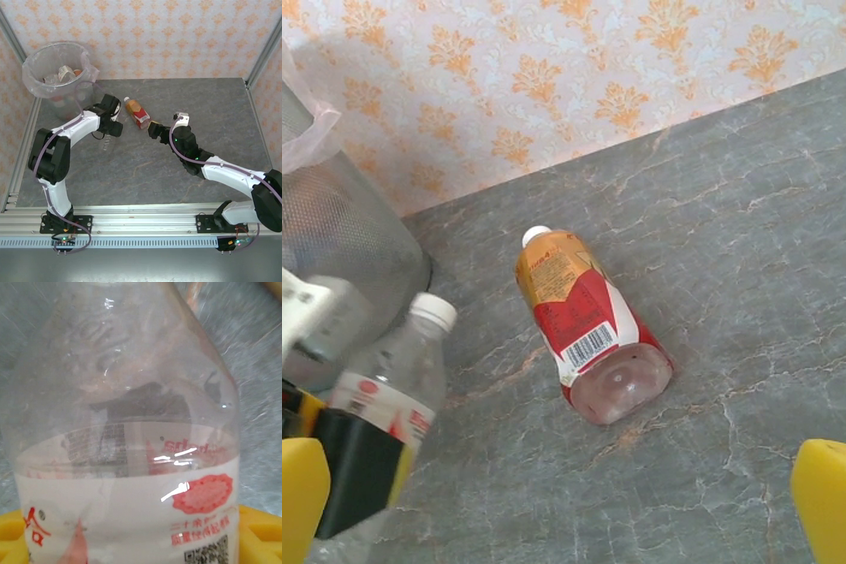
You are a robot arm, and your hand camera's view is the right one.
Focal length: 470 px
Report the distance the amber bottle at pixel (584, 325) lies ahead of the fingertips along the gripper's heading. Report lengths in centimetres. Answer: 17.5
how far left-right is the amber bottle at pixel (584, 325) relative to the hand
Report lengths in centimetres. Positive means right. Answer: 1.5
